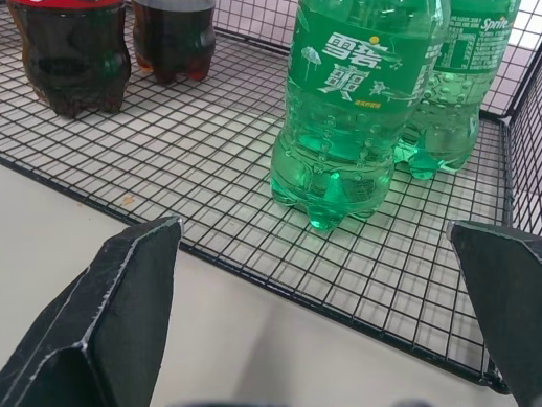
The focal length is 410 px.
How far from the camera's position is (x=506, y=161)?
0.983 ft

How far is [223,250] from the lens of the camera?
19.4 centimetres

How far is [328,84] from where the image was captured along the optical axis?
0.17 m

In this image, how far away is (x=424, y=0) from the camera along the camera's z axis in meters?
0.15

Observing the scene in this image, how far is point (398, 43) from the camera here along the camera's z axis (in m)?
0.16

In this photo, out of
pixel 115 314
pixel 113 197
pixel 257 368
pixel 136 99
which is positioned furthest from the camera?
pixel 136 99

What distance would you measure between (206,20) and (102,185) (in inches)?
6.30

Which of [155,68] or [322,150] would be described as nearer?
[322,150]

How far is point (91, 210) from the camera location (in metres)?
0.21

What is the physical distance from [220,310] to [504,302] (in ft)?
0.39

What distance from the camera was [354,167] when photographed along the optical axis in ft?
0.64

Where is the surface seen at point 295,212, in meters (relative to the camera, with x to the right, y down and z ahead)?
(0.014, 0.005, 0.228)

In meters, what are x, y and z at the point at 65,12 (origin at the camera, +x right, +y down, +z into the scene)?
(-0.113, -0.106, 0.227)

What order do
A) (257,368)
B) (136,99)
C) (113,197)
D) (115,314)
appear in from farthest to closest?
(136,99)
(113,197)
(257,368)
(115,314)

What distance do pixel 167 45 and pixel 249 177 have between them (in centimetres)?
13.1

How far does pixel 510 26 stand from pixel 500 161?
11.3cm

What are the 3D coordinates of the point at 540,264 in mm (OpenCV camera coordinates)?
(47, 11, 71)

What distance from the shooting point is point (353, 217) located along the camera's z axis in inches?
9.23

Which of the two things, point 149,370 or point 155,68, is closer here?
point 149,370

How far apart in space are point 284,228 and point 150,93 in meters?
0.17

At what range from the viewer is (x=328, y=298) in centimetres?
18.6

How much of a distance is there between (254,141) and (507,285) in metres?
0.22
